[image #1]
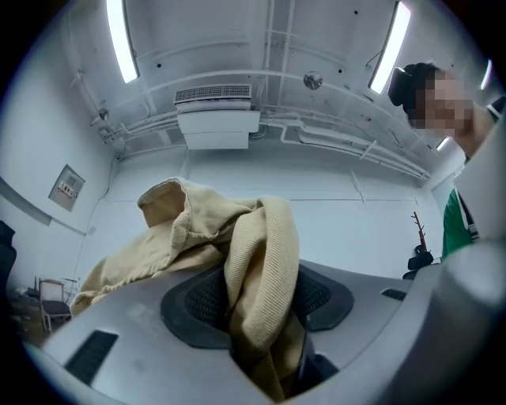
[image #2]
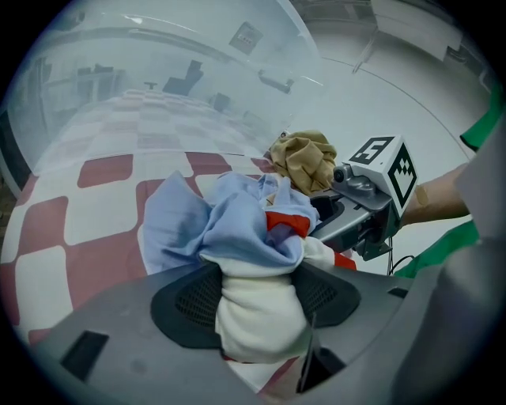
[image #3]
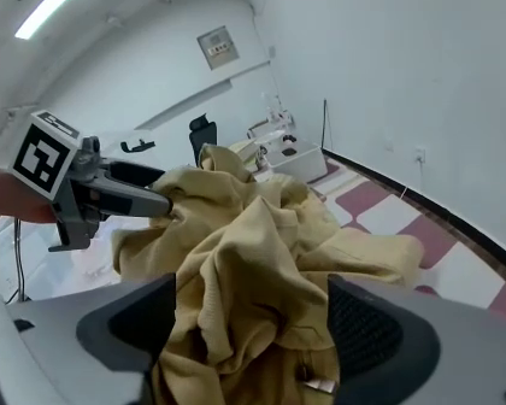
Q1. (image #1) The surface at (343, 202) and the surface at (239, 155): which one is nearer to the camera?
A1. the surface at (343, 202)

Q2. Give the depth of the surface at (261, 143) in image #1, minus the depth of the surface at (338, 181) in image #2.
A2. 1.83 meters

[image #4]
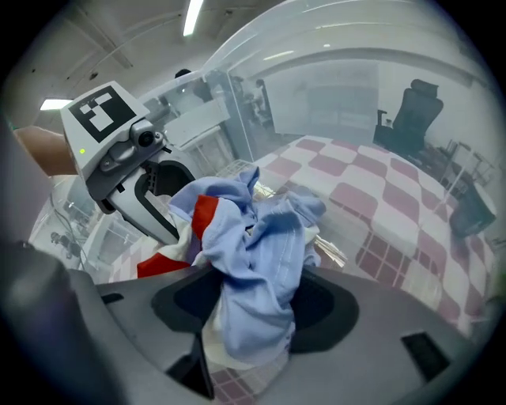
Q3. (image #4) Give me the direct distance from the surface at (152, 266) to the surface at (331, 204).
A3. approximately 0.26 meters

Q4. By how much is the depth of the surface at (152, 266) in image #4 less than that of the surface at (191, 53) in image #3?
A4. 2.00 meters

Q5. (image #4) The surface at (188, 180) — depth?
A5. approximately 0.14 meters

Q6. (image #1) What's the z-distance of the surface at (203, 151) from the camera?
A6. approximately 1.84 meters

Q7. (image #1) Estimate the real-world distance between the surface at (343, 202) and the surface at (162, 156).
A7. approximately 2.98 meters

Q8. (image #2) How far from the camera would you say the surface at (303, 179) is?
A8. approximately 0.33 meters

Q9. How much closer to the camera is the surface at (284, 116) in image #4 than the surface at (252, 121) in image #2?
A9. 0.12 meters

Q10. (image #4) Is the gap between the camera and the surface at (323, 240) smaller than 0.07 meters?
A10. no

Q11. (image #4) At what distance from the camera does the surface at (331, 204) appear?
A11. approximately 0.19 meters

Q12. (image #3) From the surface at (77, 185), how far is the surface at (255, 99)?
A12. approximately 2.90 meters

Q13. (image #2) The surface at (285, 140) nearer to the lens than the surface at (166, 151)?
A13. no

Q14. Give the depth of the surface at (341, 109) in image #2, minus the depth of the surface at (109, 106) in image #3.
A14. -1.17 meters

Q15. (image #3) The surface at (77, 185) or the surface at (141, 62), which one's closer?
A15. the surface at (77, 185)

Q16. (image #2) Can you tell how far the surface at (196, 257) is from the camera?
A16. approximately 0.08 meters

